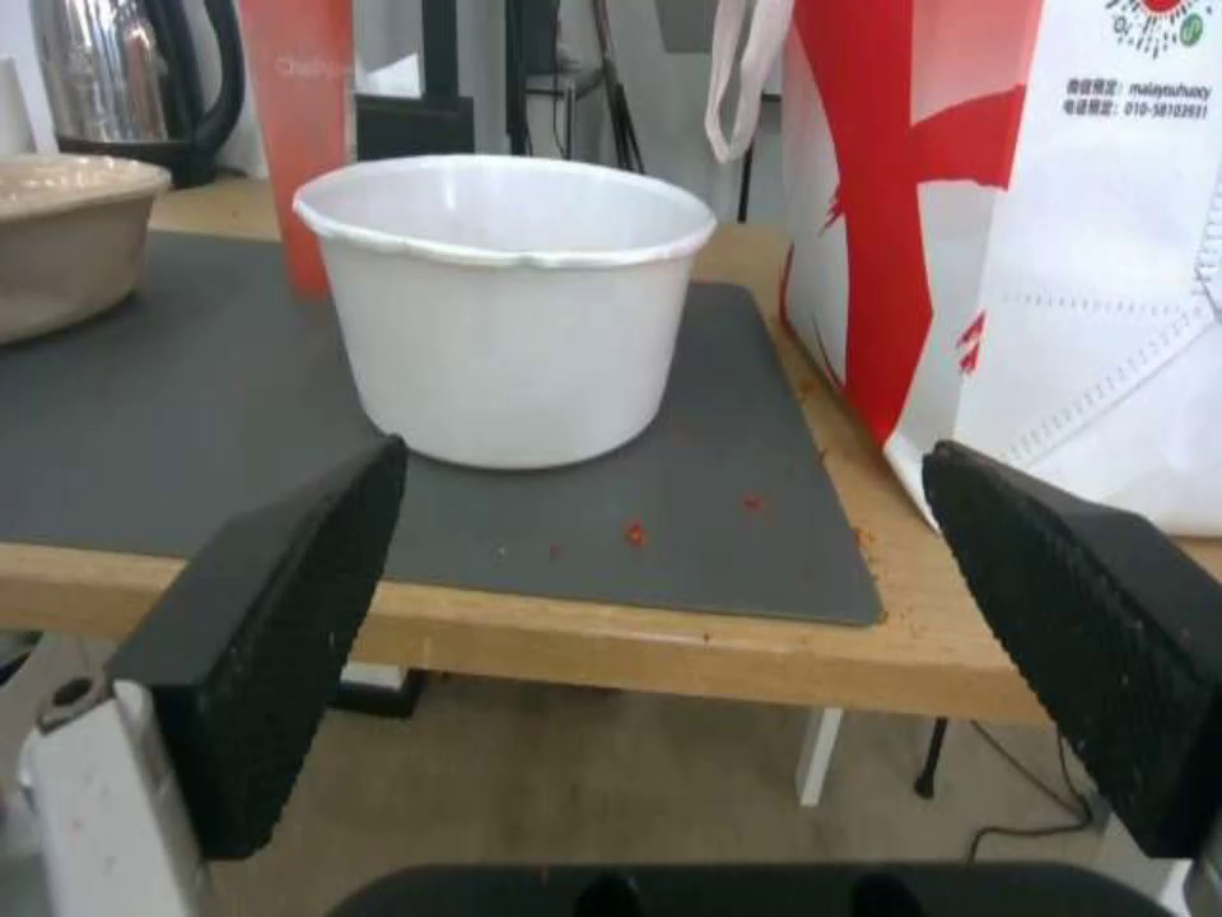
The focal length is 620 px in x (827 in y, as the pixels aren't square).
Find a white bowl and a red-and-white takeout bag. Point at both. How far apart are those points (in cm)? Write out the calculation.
White bowl: pixel (507, 288), depth ~ 27.6 cm
Red-and-white takeout bag: pixel (1003, 189), depth ~ 27.0 cm
Offset across the image ~ 22.1 cm
Depth offset = 27.6 - 27.0 = 0.6 cm
Distance = sqrt(offset across the image**2 + depth offset**2) = sqrt(22.1**2 + 0.6**2) = 22.1 cm
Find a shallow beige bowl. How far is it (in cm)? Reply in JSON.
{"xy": [74, 212], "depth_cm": 38.4}
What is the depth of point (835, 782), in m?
1.284
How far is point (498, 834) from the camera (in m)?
1.116
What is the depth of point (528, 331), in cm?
28.7
